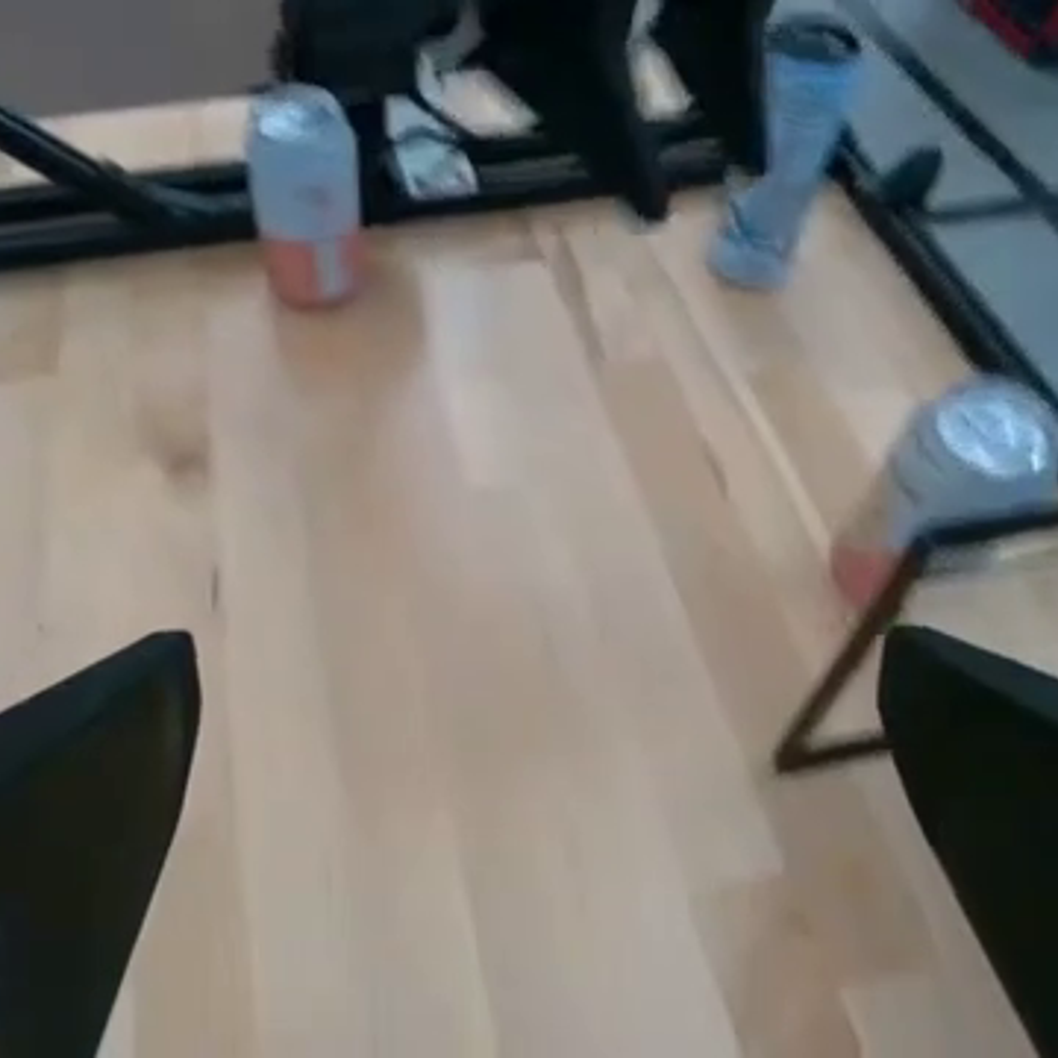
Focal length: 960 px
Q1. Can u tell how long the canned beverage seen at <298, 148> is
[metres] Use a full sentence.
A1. The actual length of the canned beverage seen at <298, 148> is close to 0.132 metres.

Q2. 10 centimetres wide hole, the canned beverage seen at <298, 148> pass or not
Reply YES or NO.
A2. YES

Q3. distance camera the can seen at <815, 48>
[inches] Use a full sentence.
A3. The distance between the lens and the can seen at <815, 48> is 21.0 inches.

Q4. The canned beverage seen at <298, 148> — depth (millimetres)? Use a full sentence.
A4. The estimated depth of the canned beverage seen at <298, 148> from the camera is 547 millimetres.

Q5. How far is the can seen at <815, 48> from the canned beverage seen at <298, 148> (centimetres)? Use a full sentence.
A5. In the real scene, the can seen at <815, 48> and the canned beverage seen at <298, 148> are separated by 29.8 centimetres, point to point.

